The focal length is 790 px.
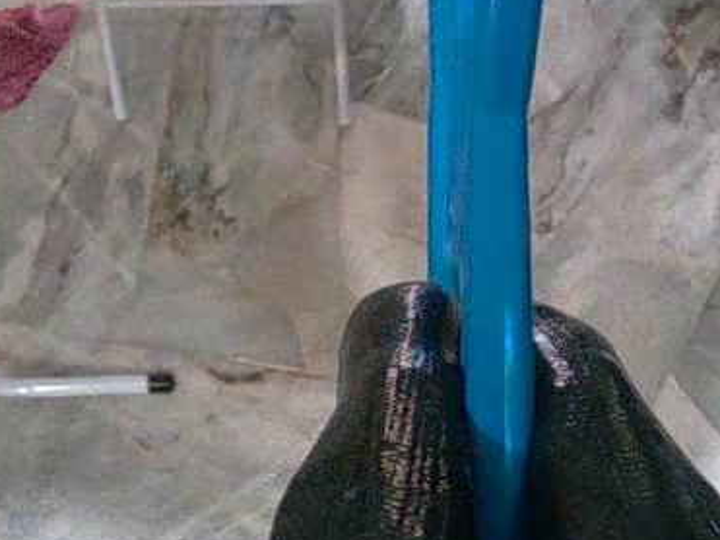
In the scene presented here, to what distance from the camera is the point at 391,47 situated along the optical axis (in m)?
1.35

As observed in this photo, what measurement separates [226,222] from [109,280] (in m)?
0.18

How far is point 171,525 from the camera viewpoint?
91.8cm

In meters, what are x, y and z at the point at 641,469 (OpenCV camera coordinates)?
(0.023, 0.016, 0.062)

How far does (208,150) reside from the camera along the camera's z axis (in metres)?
1.28

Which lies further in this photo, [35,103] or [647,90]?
[35,103]

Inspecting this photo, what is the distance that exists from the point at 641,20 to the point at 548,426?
4.418 feet

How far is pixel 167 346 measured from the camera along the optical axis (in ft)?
3.50

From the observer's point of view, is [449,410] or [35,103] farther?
[35,103]

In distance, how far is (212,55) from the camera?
1.44 m

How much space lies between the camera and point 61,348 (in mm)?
1102

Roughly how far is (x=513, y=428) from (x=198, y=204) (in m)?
1.18

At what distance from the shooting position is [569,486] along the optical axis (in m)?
0.06

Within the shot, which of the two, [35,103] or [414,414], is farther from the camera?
[35,103]

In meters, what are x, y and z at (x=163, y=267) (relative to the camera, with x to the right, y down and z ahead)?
(-0.276, -0.004, 1.152)

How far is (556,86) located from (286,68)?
460 millimetres

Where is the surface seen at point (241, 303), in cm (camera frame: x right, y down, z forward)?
(-15.7, 4.6, 108.4)

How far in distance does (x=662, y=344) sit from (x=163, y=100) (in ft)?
3.01

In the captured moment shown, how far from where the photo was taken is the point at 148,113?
137.4 centimetres

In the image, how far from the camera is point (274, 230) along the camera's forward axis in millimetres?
1155

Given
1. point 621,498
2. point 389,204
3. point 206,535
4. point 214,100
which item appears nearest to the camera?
point 621,498

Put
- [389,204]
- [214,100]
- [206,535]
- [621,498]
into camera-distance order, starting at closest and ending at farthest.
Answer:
[621,498]
[206,535]
[389,204]
[214,100]
